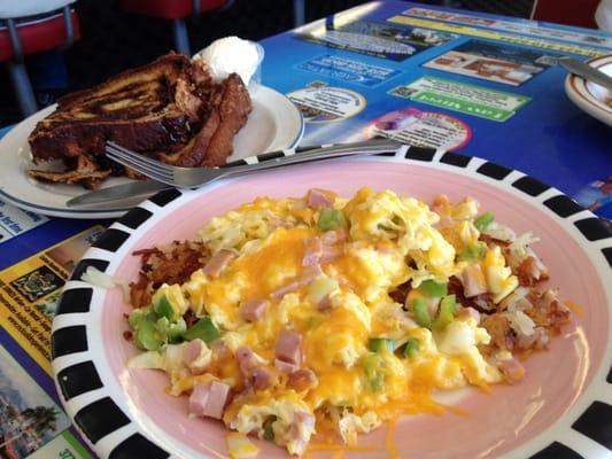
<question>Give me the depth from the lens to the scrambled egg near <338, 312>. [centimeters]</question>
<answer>Approximately 43.3 centimeters</answer>
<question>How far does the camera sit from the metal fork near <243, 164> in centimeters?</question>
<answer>Approximately 56.4 centimeters</answer>
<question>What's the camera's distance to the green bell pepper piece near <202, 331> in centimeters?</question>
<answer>Approximately 44.0 centimeters</answer>
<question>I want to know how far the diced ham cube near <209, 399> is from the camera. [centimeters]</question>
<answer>Approximately 41.3 centimeters</answer>
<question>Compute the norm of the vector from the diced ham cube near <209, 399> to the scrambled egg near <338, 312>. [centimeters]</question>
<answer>Approximately 7.1 centimeters</answer>
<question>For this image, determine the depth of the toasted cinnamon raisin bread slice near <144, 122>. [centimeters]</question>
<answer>Approximately 61.3 centimeters</answer>
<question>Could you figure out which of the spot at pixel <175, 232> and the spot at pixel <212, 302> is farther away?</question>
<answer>The spot at pixel <175, 232></answer>
